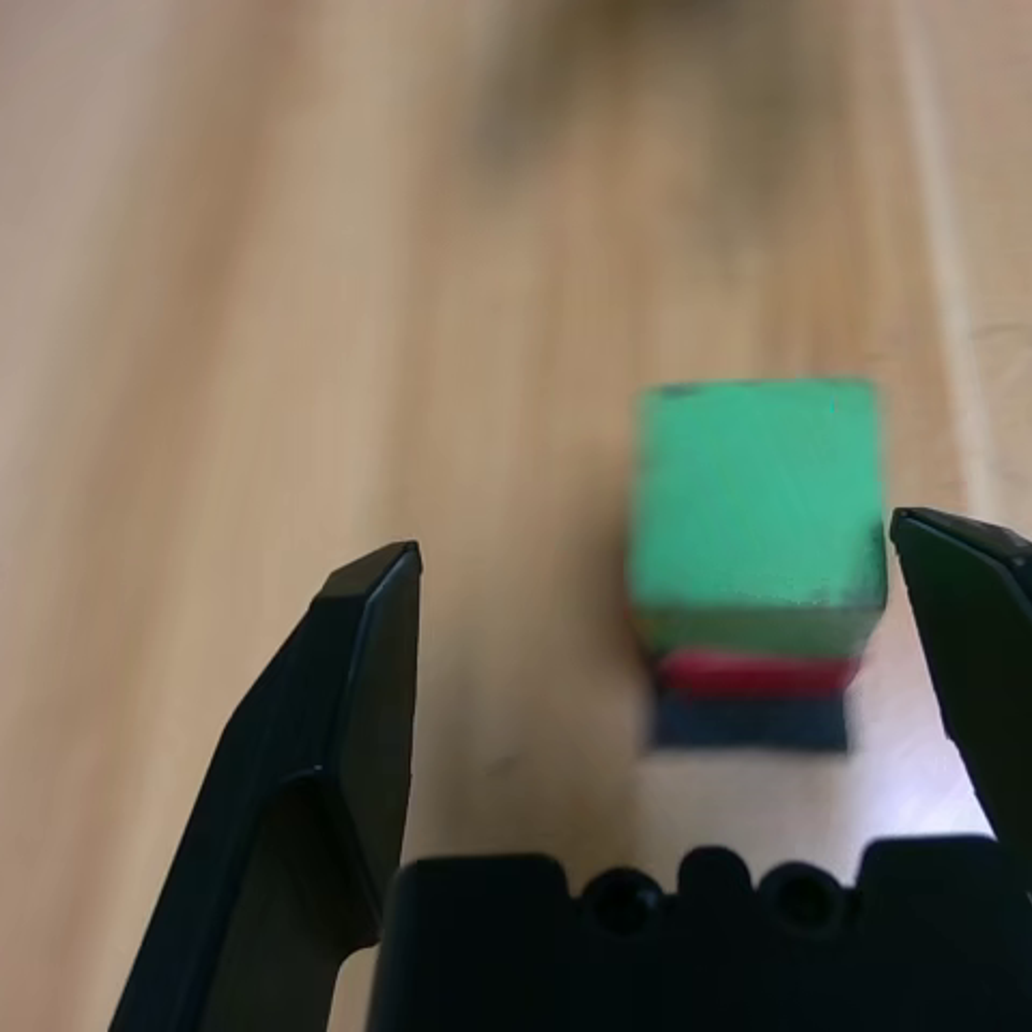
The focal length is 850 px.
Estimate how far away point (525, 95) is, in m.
0.278
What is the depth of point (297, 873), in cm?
7.6
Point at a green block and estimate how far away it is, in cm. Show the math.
Pixel: (757, 521)
Endpoints: (756, 381), (756, 652)
Apparent size = 652 - 381 = 271 px
Physical size ≈ 5.2 cm
Distance from the camera = focal length · physical size / apparent size = 850 · 5.2 / 271 = 16.3 cm
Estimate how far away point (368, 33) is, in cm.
29.4
